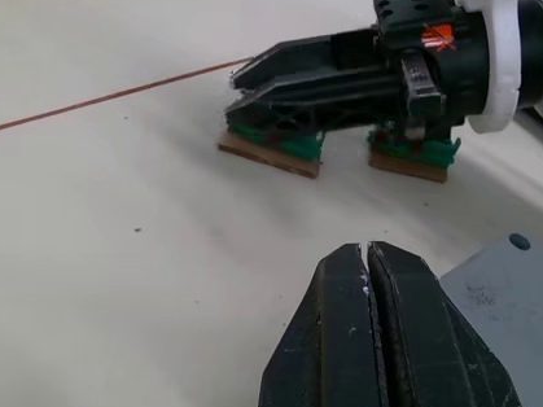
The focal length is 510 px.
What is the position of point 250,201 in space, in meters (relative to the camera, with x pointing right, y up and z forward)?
(-0.009, 0.001, 0.227)

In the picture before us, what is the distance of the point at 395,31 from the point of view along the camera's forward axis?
204mm

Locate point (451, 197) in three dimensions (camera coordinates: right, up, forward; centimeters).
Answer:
(9.4, 0.3, 25.7)

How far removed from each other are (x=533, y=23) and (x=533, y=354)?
0.140 meters

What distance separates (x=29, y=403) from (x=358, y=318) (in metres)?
0.127

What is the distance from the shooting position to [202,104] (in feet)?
0.890

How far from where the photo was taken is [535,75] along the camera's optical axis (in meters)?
0.207

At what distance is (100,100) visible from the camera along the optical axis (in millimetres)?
260

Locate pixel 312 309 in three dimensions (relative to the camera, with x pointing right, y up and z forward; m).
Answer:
(0.006, -0.016, 0.077)

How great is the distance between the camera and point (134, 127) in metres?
0.249

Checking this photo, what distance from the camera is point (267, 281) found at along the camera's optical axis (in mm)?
198

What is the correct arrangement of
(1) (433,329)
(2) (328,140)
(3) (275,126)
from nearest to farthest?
(1) (433,329), (3) (275,126), (2) (328,140)

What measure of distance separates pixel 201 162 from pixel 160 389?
10.9 cm

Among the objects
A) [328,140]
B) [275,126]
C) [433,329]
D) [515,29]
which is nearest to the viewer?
[433,329]

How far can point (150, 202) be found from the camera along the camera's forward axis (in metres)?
0.217

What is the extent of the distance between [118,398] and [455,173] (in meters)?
0.203

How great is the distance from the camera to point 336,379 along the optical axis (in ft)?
0.196

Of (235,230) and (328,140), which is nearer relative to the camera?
(235,230)

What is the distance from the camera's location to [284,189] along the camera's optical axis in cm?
23.6

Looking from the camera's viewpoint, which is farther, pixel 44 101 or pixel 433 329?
pixel 44 101

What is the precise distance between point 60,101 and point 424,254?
186 mm

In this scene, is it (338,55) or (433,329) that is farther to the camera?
(338,55)
